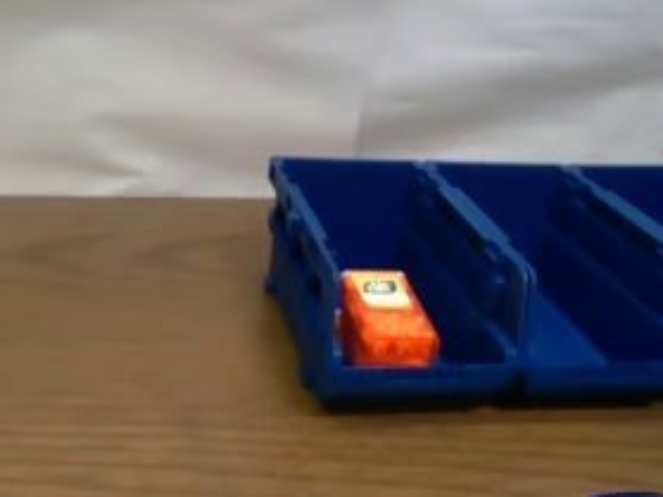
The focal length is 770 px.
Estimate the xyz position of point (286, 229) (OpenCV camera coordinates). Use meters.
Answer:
(-0.027, -0.011, 0.445)

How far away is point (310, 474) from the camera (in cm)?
36.0

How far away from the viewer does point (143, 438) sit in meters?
0.361

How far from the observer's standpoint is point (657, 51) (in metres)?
0.672

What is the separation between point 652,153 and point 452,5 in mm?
237

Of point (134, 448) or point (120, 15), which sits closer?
point (134, 448)

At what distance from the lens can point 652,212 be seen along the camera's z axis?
1.904ft

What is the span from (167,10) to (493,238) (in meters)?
0.288

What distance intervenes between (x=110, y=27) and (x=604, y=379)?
39.2cm

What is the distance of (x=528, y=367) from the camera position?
0.407m

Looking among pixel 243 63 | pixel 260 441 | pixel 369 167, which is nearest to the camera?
pixel 260 441

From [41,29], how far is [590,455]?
1.450 ft

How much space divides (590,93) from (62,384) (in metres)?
0.486

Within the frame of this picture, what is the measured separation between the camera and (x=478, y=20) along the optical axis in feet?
2.020

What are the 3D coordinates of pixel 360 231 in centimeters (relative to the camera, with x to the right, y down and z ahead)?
(1.6, -1.0, 52.4)

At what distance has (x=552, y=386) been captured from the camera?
420 mm

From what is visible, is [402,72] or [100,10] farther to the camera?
[402,72]

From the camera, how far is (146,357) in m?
0.421

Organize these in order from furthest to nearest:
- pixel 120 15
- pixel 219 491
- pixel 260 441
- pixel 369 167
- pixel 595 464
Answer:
pixel 120 15, pixel 369 167, pixel 595 464, pixel 260 441, pixel 219 491

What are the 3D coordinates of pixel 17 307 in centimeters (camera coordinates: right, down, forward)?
(-19.1, 3.5, 44.6)

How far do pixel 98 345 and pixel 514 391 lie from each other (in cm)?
22.6

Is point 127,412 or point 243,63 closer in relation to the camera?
point 127,412

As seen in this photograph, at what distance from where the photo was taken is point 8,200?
0.576 m
